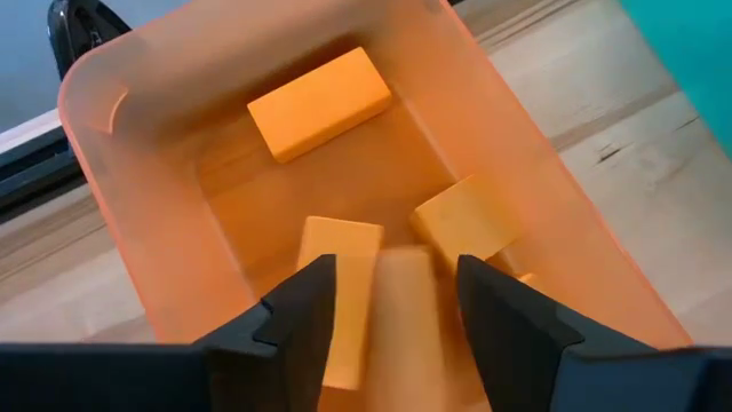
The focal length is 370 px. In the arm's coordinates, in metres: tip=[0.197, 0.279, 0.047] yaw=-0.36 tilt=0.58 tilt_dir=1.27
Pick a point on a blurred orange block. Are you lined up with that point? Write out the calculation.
Blurred orange block: pixel (403, 332)
Spot straight below the gripper: (399, 277)
Offset right in the picture ≈ 0.001 m
Offset up in the picture ≈ -0.019 m
Picture right, in the arm's axes = (cos(yaw), sin(yaw)) = (cos(-0.36), sin(-0.36)) = (0.936, -0.352)
Picture up, in the arm's axes = (-sin(yaw), cos(yaw)) = (0.352, 0.936)
Move = offset right × picture right + offset up × picture up = 0.001 × (0.936, -0.352) + (-0.019) × (0.352, 0.936) = (-0.006, -0.018) m
Target = tip + move = (0.197, 0.279) + (-0.006, -0.018) = (0.191, 0.261) m
Distance to move = √((-0.006)² + (-0.018)²) = 0.019 m
Lined up (within 0.02 m)? 0.019 < 0.02, so yes
